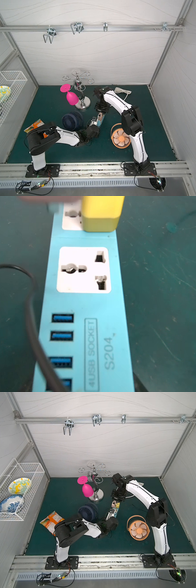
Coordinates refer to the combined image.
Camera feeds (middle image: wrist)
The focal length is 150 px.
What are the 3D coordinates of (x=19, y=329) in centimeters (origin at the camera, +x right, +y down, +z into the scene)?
(-5.4, 2.3, 9.8)

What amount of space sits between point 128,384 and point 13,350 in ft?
0.238

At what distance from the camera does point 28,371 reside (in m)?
0.088

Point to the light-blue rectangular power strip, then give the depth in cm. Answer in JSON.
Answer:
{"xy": [115, 308], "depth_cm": 8.3}

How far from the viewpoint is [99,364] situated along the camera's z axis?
7.1 cm

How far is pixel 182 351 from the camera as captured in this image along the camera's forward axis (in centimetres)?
10.9

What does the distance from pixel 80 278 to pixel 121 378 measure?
0.054m

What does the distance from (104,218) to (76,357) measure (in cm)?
8.0

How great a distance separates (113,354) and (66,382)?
25mm

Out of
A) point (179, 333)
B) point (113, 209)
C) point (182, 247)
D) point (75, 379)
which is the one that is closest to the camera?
point (75, 379)

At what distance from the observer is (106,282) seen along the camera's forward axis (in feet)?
0.291

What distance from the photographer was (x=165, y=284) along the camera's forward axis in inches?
5.11

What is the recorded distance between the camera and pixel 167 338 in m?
0.111

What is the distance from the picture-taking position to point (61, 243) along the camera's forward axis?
0.095 m

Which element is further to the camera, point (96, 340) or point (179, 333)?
point (179, 333)

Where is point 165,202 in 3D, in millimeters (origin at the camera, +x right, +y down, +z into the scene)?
(73, -95, 174)

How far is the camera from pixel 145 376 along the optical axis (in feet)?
0.325

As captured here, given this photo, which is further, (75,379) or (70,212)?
(70,212)
